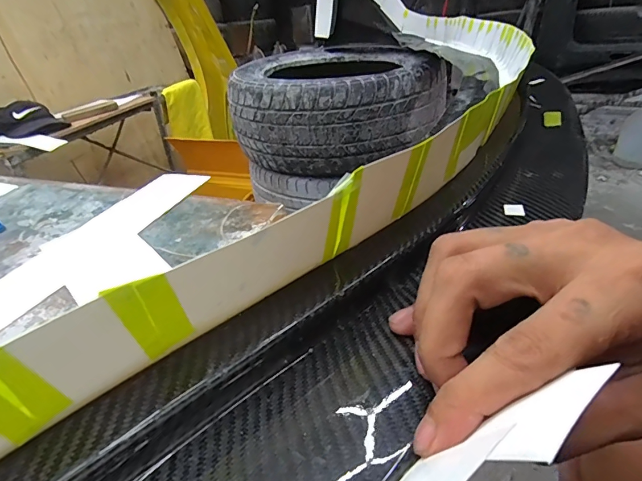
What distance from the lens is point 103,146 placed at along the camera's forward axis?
151.4cm

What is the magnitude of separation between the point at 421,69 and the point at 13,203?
89.2 cm

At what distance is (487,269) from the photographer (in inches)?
5.47

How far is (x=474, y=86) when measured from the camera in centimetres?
52.3

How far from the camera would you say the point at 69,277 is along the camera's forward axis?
0.297 metres

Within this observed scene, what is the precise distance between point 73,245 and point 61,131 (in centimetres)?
111.3

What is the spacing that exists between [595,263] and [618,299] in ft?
0.048

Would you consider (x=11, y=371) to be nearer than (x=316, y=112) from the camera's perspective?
Yes

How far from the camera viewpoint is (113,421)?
0.134 m

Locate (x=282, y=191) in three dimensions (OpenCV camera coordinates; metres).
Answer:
(-0.105, -0.133, 1.122)

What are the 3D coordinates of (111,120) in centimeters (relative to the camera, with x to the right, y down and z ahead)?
(-71.3, -40.7, 139.8)

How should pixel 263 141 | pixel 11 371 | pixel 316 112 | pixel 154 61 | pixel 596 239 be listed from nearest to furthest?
pixel 11 371
pixel 596 239
pixel 316 112
pixel 263 141
pixel 154 61

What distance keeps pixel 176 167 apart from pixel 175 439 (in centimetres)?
202.4

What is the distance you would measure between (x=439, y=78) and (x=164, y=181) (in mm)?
869

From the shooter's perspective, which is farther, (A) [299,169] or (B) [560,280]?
(A) [299,169]

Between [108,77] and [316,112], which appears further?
[108,77]

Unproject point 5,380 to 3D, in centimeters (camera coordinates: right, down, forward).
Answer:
(-8.7, 3.9, 11.4)

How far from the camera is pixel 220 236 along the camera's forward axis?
1.086 ft

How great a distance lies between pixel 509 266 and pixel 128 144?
6.613 ft

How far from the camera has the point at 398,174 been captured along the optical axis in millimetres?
198

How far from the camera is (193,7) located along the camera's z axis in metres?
2.170

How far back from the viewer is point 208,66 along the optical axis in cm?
228.4

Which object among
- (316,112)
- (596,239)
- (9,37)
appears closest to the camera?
(596,239)
